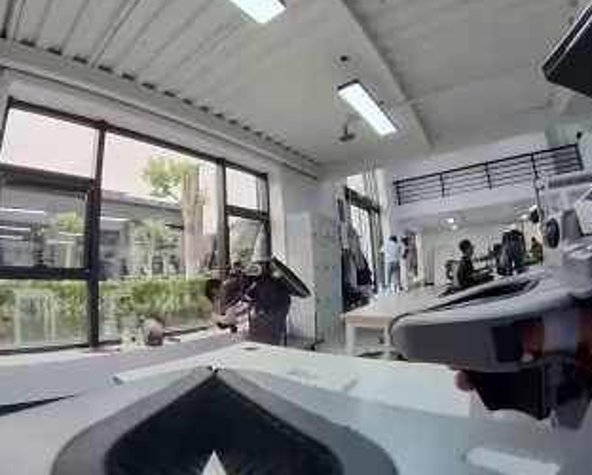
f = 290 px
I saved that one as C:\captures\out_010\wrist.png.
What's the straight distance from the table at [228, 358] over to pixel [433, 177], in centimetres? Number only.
537

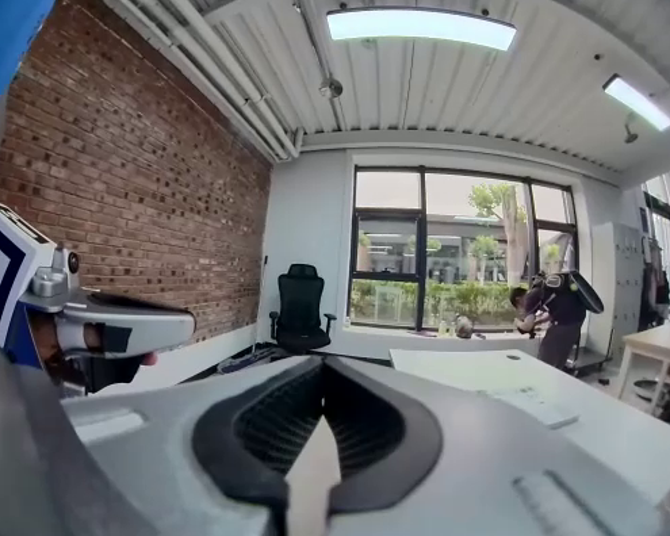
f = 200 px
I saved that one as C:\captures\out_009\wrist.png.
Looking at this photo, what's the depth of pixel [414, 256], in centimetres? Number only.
256

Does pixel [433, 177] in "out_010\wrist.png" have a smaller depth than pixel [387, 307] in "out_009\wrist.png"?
No

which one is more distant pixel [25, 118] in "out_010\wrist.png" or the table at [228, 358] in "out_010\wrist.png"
pixel [25, 118] in "out_010\wrist.png"

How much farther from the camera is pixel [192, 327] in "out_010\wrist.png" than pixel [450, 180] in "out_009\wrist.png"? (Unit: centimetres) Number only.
56

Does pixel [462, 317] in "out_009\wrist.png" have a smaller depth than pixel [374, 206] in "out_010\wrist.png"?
Yes

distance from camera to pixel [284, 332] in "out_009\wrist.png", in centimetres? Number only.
192

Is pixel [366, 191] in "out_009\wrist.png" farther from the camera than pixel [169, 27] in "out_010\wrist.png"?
Yes

